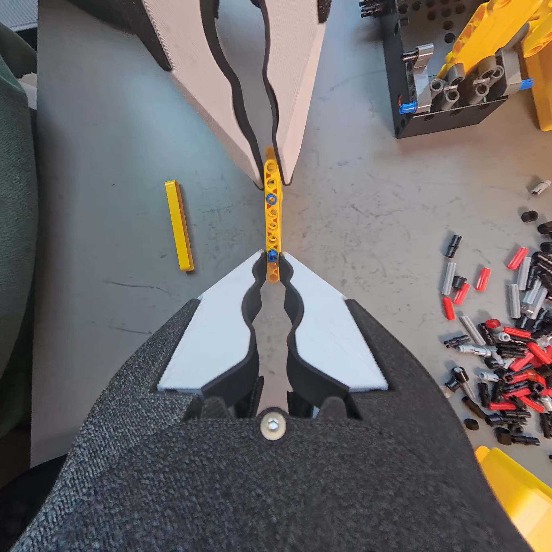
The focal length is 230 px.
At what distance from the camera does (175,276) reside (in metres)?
0.19

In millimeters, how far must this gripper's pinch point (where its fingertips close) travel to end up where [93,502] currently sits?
128

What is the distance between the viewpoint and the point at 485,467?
0.14 metres

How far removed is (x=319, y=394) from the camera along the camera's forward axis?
0.07 meters

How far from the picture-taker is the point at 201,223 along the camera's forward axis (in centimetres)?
18.4

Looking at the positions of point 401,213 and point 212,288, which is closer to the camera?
point 212,288

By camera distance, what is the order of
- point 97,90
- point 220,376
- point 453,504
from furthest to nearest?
1. point 97,90
2. point 220,376
3. point 453,504

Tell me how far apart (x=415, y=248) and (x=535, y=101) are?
12.4 centimetres

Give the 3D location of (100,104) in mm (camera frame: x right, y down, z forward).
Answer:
(-144, -141, 190)

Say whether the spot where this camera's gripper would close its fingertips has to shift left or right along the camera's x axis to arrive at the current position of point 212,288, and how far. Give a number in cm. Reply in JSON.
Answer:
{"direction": "left", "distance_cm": 2.7}

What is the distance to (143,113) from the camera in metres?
0.19

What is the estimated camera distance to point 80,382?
0.636 ft

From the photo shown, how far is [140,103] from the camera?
0.19 metres

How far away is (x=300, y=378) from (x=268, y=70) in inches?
4.68

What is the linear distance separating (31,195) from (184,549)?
0.24 metres

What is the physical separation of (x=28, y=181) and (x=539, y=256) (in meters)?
0.37

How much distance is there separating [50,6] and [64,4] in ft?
0.04

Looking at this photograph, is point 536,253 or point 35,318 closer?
point 536,253

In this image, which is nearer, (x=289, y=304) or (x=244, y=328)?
(x=244, y=328)

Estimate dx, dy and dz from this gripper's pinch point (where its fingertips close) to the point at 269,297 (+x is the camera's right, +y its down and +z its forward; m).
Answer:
(-0.005, 0.031, 0.028)

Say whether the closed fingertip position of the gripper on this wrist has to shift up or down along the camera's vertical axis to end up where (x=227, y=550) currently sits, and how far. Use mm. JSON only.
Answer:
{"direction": "down", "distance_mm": 58}

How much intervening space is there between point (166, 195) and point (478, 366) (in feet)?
0.87

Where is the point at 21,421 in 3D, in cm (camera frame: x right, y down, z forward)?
(-22.7, 13.0, 20.6)

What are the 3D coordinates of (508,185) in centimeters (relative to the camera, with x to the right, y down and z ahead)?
(16.4, -6.4, 16.4)

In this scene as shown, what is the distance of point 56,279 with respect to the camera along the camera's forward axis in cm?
19.5

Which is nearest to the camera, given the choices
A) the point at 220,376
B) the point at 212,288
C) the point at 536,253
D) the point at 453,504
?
the point at 453,504

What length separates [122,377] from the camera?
6.5 cm
